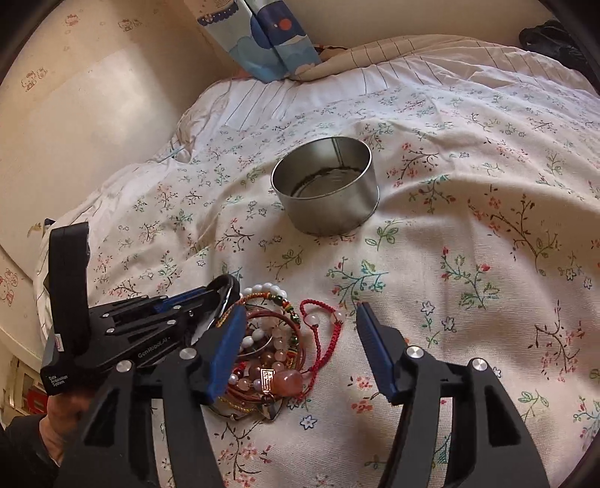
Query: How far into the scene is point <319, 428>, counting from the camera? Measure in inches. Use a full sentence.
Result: In camera coordinates, point <319, 428> has a depth of 3.8 inches.
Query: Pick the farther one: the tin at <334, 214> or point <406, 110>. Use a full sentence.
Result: Between the tin at <334, 214> and point <406, 110>, the one lying at greater depth is point <406, 110>.
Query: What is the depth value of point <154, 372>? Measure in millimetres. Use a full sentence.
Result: Looking through the camera, point <154, 372> is about 63 millimetres away.
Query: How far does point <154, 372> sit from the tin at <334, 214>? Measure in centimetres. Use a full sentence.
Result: The tin at <334, 214> and point <154, 372> are 17.0 centimetres apart.
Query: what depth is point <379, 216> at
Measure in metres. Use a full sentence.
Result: Along the camera's viewing axis, point <379, 216> is 0.198 metres out.
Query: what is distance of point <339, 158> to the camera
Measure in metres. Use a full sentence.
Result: The camera sees point <339, 158> at a depth of 0.246 metres.
